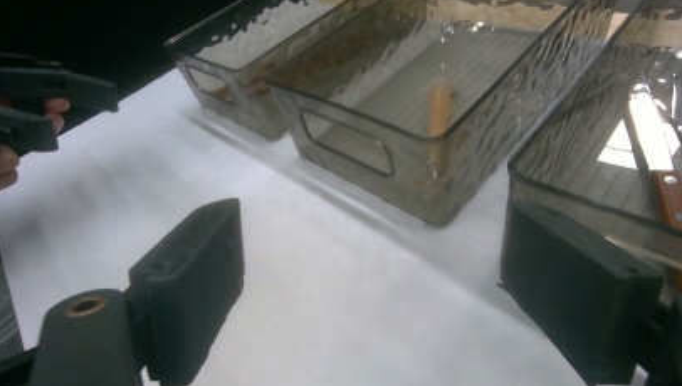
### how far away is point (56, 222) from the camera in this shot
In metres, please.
Around 0.342 metres.

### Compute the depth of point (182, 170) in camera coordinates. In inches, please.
I'd say 13.8 inches.

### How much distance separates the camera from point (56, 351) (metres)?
I'd say 0.048 metres.

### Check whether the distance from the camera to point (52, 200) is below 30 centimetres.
nope

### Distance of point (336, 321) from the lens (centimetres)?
Around 21.2 centimetres.

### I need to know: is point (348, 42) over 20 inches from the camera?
nope

